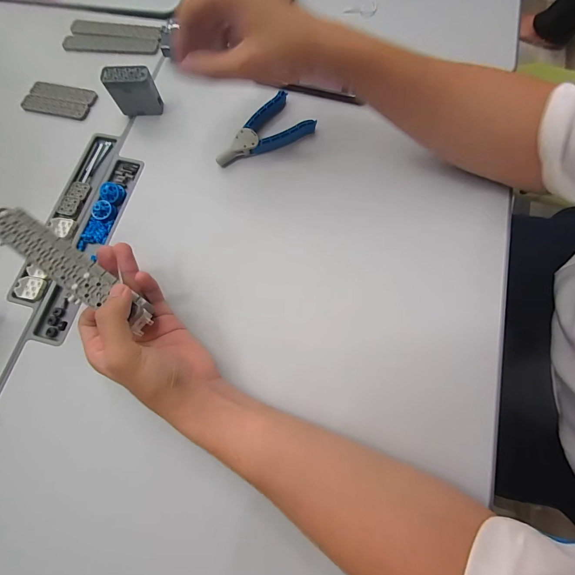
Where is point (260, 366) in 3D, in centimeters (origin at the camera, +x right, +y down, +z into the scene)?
(-2.9, 8.5, 32.2)

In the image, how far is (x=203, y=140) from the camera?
1.282 ft

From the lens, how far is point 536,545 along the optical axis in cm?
19.3

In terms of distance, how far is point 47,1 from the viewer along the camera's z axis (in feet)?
1.58

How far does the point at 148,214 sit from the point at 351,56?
28.3 centimetres

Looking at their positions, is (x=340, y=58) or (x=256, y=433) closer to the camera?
(x=256, y=433)

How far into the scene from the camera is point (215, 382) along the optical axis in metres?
0.27

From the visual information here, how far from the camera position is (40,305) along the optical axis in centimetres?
33.2

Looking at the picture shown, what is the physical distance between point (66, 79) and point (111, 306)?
44.3 centimetres

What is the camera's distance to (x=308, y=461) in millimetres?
234

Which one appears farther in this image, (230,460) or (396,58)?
(396,58)

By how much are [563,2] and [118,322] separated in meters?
1.72

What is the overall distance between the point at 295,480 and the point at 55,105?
55.5 cm

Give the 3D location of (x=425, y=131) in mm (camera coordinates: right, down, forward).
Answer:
(153, -173, 328)

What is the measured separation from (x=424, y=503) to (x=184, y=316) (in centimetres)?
27.3

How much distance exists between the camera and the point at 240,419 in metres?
0.25

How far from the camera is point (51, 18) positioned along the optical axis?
46.7cm

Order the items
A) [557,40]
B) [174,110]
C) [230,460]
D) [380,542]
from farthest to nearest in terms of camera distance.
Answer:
1. [557,40]
2. [174,110]
3. [230,460]
4. [380,542]

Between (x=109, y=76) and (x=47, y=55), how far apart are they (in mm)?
200

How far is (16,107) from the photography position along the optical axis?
0.41 m

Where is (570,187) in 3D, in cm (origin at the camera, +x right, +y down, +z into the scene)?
(27.6, -9.7, 28.9)

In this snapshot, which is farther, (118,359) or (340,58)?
(340,58)

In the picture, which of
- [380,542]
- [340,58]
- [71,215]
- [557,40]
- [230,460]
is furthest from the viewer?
[557,40]
